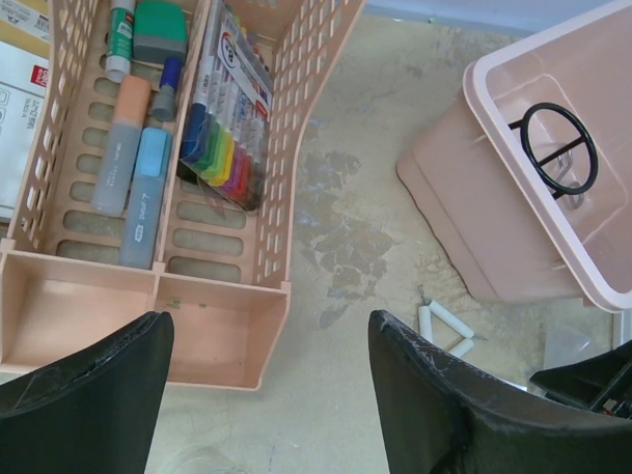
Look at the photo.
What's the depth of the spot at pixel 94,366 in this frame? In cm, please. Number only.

9.0

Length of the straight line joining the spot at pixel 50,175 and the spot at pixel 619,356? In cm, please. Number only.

47.1

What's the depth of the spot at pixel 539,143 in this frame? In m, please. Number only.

0.557

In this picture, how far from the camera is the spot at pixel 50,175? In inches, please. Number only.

11.6

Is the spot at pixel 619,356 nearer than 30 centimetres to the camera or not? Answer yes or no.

No.

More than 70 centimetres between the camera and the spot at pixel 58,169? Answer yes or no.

No.

